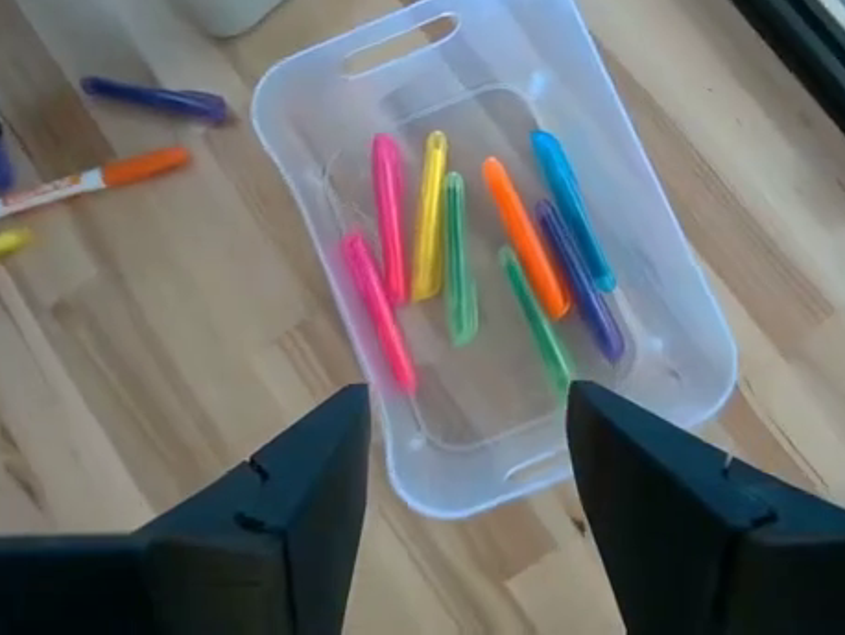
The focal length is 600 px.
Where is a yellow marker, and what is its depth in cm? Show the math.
Position in the image: (427, 257)
Edges: (426, 298), (433, 132)
Span in the image = √((433 − 426)² + (298 − 132)²) = 166 px
Real span ≈ 8.6 cm
Depth = focal length × real span / span in the image = 600 × 8.6 / 166 = 31.1 cm
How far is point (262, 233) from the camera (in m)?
0.32
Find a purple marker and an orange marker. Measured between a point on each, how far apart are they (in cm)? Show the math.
Purple marker: at (595, 311), depth ≈ 29.9 cm
Orange marker: at (548, 287), depth ≈ 29.8 cm
Difference in the image plane ≈ 2.6 cm
Depth difference = 29.9 − 29.8 = 0.1 cm
Straight-line distance = √(difference in the image plane² + depth difference²) = √(2.6² + 0.1²) = 2.6 cm
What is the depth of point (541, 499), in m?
0.30
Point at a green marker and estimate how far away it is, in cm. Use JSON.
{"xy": [558, 360], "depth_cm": 30.0}
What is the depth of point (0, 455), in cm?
32.1
